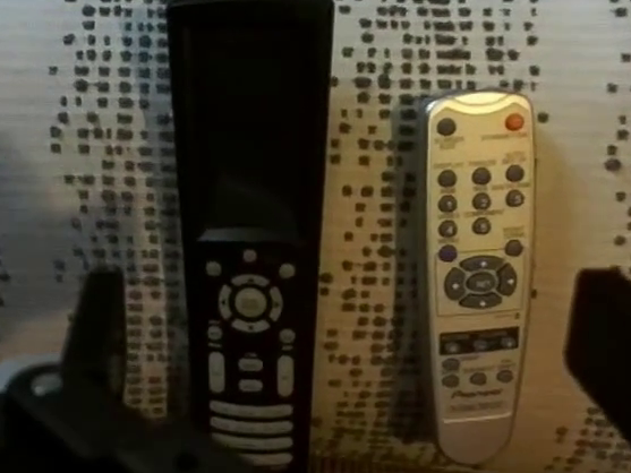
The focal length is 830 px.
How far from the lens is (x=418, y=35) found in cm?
36.2

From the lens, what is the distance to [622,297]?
0.507 ft

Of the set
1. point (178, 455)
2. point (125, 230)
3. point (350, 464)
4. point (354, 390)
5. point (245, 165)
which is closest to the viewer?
point (178, 455)

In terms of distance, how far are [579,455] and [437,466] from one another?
6.8 cm

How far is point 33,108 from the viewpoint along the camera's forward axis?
339 millimetres

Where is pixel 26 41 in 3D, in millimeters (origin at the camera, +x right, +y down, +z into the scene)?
(-123, -83, 338)

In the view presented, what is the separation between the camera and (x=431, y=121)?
34.1cm

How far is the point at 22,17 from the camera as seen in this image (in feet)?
1.111

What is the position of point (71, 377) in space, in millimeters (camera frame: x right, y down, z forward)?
(-34, 20, 114)

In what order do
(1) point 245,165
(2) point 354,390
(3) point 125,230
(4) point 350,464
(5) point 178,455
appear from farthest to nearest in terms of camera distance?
(4) point 350,464
(2) point 354,390
(3) point 125,230
(1) point 245,165
(5) point 178,455

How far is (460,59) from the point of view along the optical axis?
364 millimetres

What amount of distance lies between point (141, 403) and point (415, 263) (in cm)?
14.5

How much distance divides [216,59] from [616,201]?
18.8cm

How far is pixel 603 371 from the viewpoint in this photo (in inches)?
6.29

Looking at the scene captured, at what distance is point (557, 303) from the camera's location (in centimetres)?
39.0

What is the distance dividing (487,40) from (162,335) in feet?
0.632

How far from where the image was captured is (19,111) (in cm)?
33.9

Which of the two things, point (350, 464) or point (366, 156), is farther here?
point (350, 464)

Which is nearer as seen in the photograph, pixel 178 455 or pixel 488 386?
pixel 178 455

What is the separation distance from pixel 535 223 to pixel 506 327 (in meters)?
0.047

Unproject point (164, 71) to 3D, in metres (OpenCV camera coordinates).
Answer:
(-0.063, -0.069, 0.340)

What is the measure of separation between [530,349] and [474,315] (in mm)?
48

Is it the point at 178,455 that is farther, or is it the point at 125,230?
the point at 125,230
